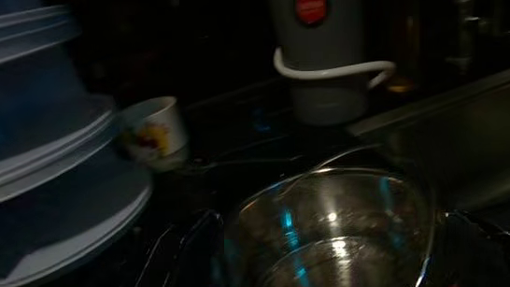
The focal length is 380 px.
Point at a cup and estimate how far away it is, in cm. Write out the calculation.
Location: (154, 135)
Endpoints: (125, 144), (183, 127)
Size in the image = √((183 - 125)² + (144 - 127)²) = 60 px
Physical size ≈ 7.7 cm
Distance from the camera = focal length · physical size / size in the image = 380 · 7.7 / 60 = 48.8 cm
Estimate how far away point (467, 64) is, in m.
0.614
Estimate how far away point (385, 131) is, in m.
0.532
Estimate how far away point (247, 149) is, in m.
0.530
